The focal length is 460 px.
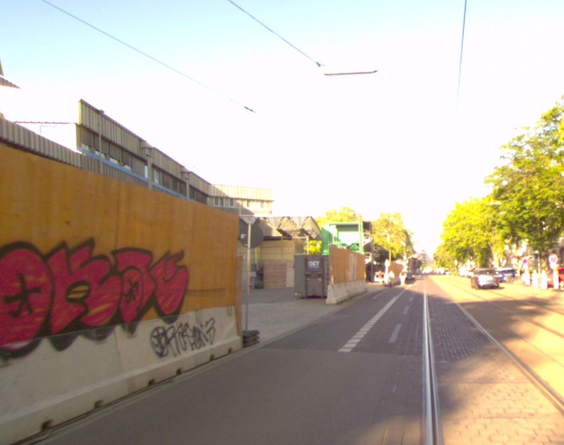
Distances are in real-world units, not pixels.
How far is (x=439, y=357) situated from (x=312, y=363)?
2464mm

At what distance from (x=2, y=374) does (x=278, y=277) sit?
38879 millimetres

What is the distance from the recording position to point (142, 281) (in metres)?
7.86

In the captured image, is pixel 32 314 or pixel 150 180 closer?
pixel 32 314

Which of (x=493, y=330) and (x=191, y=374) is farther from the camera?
(x=493, y=330)

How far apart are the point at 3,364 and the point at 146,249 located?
8.76 ft

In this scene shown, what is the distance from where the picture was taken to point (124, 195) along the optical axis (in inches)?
297

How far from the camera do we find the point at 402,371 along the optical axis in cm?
726

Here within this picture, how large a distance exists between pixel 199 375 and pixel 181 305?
4.30ft

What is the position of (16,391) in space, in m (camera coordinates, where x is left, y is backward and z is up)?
(2.61, -5.67, -1.80)

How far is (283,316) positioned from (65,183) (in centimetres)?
1343

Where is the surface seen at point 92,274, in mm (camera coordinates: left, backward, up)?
(2274, -6910, -723)

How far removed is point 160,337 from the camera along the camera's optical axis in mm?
8179

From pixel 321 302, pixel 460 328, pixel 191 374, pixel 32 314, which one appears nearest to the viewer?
pixel 32 314

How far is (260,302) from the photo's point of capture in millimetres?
26467

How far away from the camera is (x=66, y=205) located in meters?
6.55

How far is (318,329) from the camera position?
14.6 metres

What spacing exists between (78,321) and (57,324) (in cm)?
36

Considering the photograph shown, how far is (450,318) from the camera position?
1399 cm

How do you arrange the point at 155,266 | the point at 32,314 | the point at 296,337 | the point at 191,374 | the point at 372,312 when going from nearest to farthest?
the point at 32,314, the point at 155,266, the point at 191,374, the point at 296,337, the point at 372,312

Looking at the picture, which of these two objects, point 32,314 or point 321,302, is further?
point 321,302

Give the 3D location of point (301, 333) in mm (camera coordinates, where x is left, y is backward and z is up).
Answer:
(-668, -14313, -3393)

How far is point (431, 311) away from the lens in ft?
55.1
